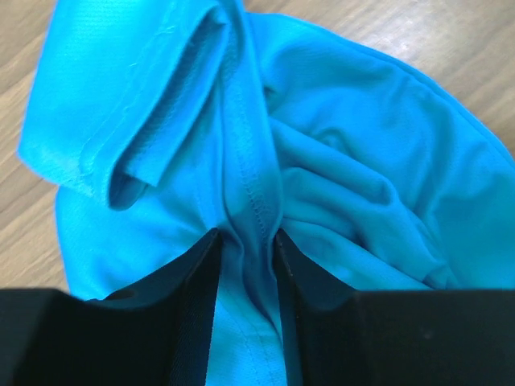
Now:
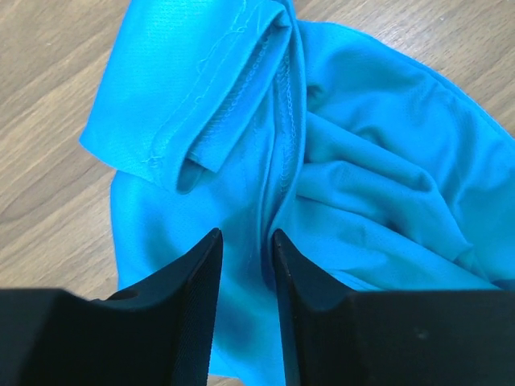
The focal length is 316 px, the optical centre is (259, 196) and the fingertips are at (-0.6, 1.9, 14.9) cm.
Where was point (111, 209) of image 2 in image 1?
[57, 224]
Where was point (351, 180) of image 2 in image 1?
[308, 189]
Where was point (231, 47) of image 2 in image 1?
[161, 49]
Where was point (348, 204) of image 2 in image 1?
[306, 215]
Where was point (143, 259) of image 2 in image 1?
[93, 276]
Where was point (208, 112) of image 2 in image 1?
[137, 123]
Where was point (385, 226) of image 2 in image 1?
[347, 239]
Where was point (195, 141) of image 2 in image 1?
[124, 155]
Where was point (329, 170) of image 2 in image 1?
[284, 179]
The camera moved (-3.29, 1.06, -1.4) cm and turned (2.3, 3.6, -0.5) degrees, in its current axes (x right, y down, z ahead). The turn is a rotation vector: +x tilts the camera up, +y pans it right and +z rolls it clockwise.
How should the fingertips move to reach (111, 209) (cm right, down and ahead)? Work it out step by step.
Match in image 1: (57, 224)
Lens distortion: small
Corrected for the turn = (57, 224) rotated by (-2.3, -3.6, 0.5) degrees = (27, 236)
Shift in x = 27 - 111 = -84 px
Pixels from centre = 27 - 259 = -232 px
Depth = (focal length * move right - pixels from centre * move ahead) / shift = (316 * (-3.29) - (-232) * (-1.4)) / (-84) = (-1039.64 - 324.8) / (-84) = -1364.44 / (-84) = 16.2 cm
Right of the camera = (x - centre x) * depth / focal length = (111 - 259) * 16.2 / 316 = -7.6 cm
Down from the camera = (y - centre y) * depth / focal length = (209 - 196) * 16.2 / 316 = 0.7 cm
Offset = (right, down, depth) - fingertips = (-7.6, 0.7, 16.2) - (-0.6, 1.9, 14.9) = (-7.0, -1.2, 1.3) cm
Between the fingers? no
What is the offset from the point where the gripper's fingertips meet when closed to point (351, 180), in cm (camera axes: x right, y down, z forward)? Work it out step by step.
Match in image 1: (308, 189)
Lens distortion: small
Corrected for the turn = (308, 189) rotated by (-2.3, -3.6, 0.5) degrees = (288, 202)
Shift in x = 288 - 351 = -63 px
Pixels from centre = 288 - 259 = 29 px
Depth = (focal length * move right - pixels from centre * move ahead) / shift = (316 * (-3.29) - 29 * (-1.4)) / (-63) = (-1039.64 - (-40.6)) / (-63) = -999.04 / (-63) = 15.9 cm
Right of the camera = (x - centre x) * depth / focal length = (351 - 259) * 15.9 / 316 = 4.6 cm
Down from the camera = (y - centre y) * depth / focal length = (180 - 196) * 15.9 / 316 = -0.8 cm
Offset = (right, down, depth) - fingertips = (4.6, -0.8, 15.9) - (-0.6, 1.9, 14.9) = (5.2, -2.7, 1.0) cm
Between the fingers? no
